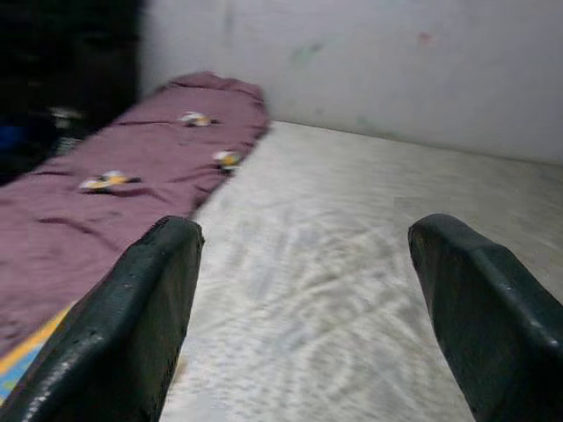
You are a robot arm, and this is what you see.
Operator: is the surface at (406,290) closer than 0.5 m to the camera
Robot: no
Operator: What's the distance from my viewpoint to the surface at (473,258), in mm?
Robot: Looks like 73 mm.
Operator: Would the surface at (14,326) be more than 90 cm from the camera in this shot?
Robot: no
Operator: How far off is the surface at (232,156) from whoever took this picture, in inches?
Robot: 41.2 in or so.
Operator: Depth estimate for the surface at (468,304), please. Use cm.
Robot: The depth is 7.5 cm.
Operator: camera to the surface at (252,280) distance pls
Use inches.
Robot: Maybe 26.0 in.
